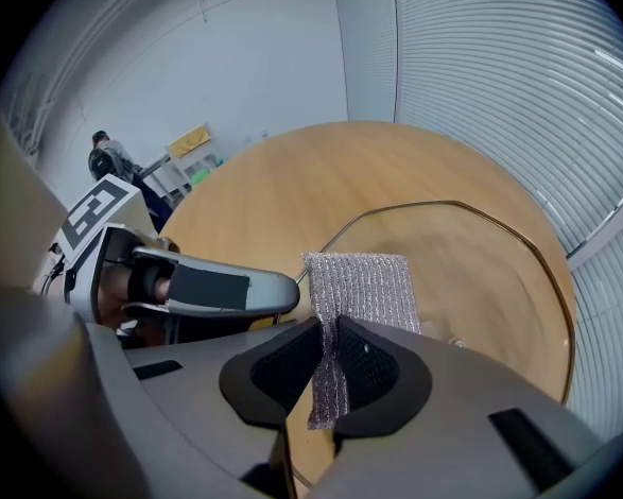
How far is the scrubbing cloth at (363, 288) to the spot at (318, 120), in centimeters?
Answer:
212.2 cm
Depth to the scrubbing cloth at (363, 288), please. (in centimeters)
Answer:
11.5 cm
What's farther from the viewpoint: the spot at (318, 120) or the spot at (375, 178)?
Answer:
the spot at (318, 120)
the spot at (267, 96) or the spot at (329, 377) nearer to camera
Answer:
the spot at (329, 377)
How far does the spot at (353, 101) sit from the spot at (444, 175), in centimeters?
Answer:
155.9 cm
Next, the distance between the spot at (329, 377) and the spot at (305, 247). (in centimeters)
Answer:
15.5 cm
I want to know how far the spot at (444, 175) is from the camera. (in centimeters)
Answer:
25.4 cm
